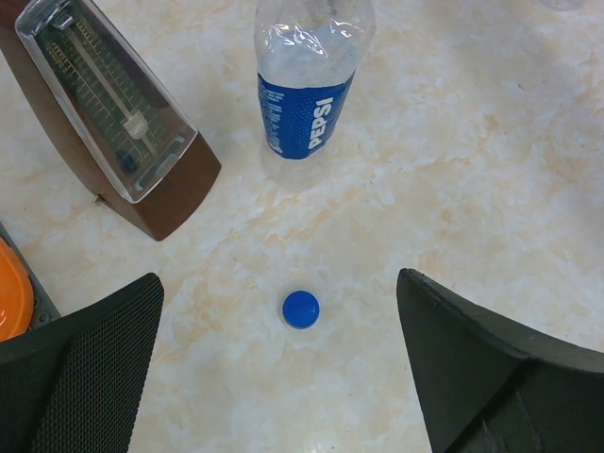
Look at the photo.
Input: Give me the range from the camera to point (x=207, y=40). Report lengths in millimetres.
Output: 429mm, roughly.
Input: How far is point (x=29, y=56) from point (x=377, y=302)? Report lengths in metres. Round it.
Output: Best guess: 0.29m.
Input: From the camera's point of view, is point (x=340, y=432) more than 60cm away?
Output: No
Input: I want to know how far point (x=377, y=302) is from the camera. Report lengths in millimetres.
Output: 345mm or so.
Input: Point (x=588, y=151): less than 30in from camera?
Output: Yes
